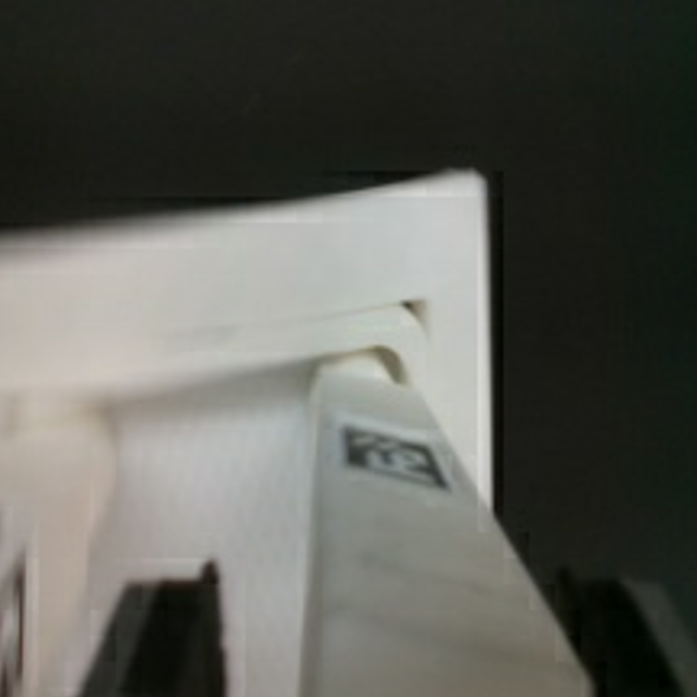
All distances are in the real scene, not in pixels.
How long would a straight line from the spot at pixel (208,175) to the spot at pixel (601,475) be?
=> Measured in 3D, the distance from the spot at pixel (208,175) to the spot at pixel (601,475) is 17.3 centimeters.
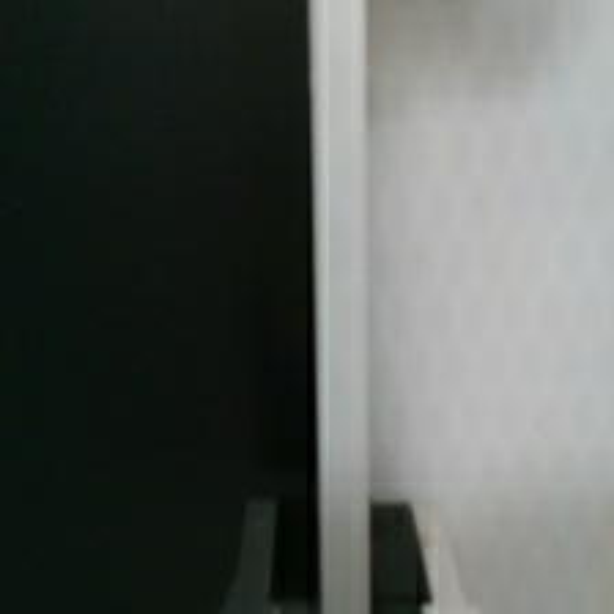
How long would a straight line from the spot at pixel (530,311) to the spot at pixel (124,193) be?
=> Measured in 3D, the distance from the spot at pixel (530,311) to the spot at pixel (124,193) is 8.0 centimeters.
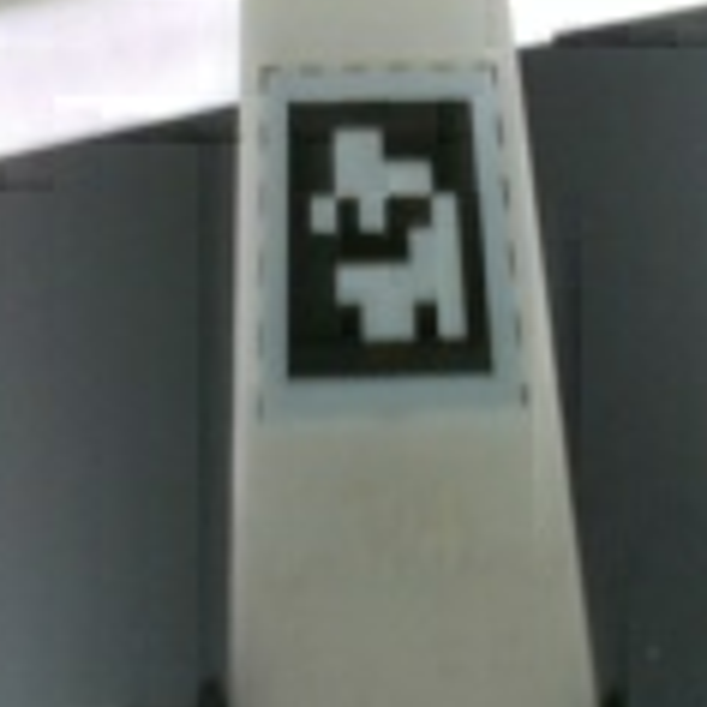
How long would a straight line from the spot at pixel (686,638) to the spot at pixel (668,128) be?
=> Measured in 3D, the distance from the spot at pixel (686,638) to the spot at pixel (668,128) is 14.5 centimeters.
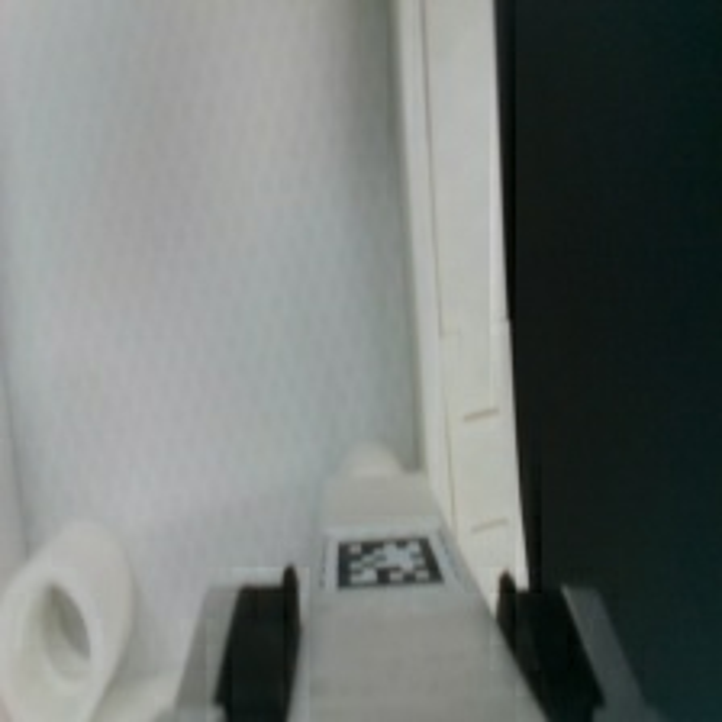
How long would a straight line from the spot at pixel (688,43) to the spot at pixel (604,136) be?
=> Measured in 3D, the distance from the spot at pixel (688,43) to the spot at pixel (604,136) is 3.6 centimeters.
